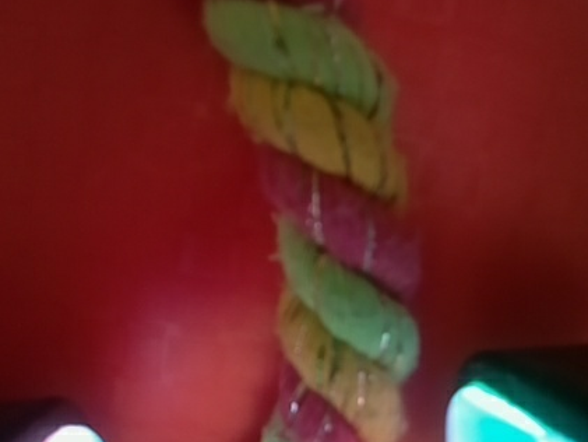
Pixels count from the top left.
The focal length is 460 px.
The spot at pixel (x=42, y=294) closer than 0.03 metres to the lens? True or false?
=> false
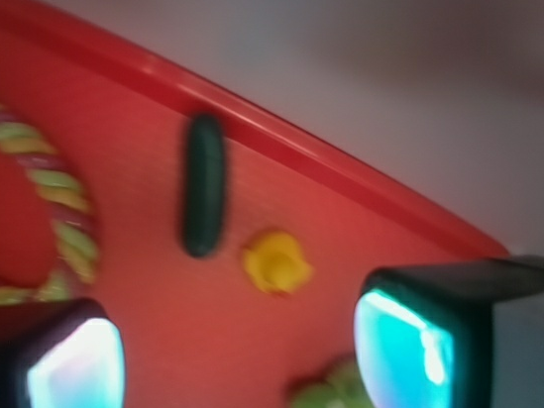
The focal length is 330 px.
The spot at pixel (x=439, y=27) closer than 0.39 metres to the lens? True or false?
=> true
